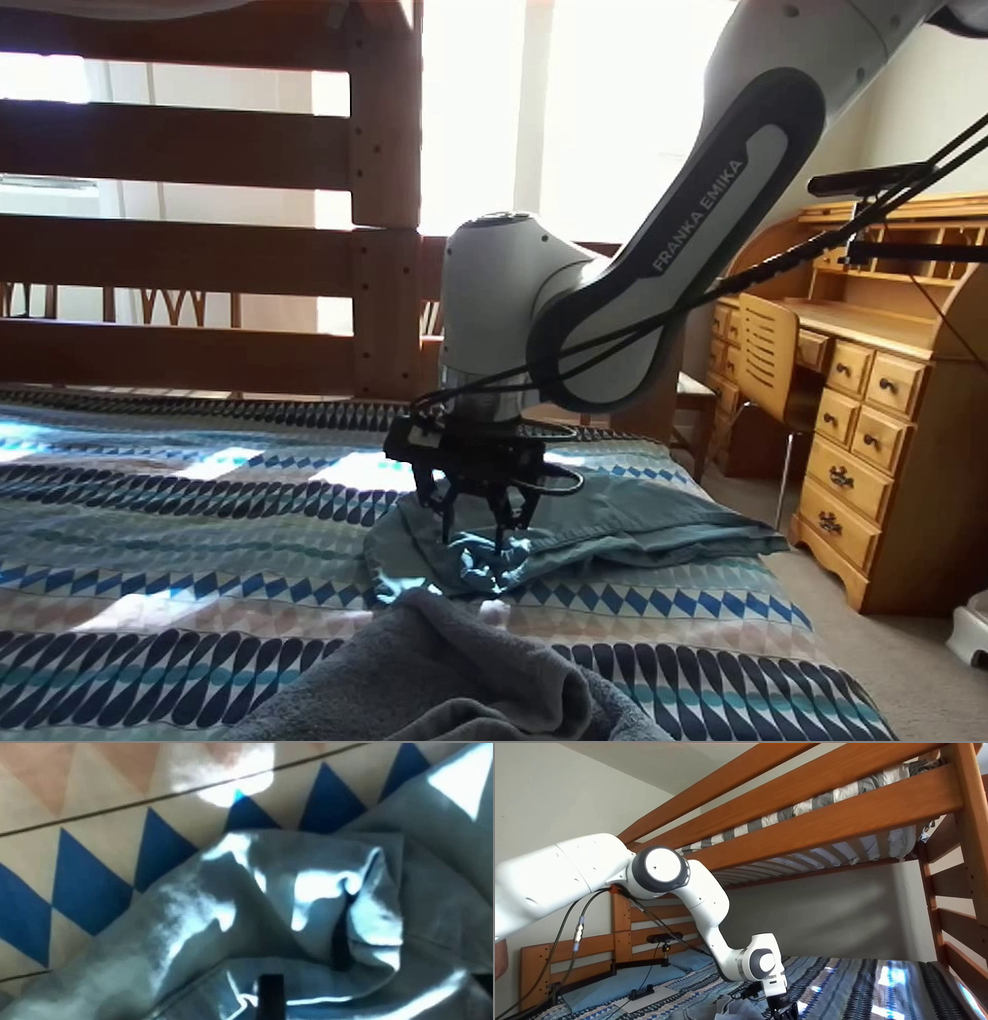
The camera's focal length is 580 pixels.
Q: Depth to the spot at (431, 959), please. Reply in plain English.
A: The depth is 0.158m.
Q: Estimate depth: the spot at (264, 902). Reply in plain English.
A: I'd say 0.159m.
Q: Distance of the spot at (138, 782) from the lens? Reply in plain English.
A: About 0.164m.
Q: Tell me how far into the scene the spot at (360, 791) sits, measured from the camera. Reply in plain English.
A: 0.167m from the camera.
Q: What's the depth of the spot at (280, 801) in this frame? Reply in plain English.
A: The camera is 0.167m from the spot at (280, 801).
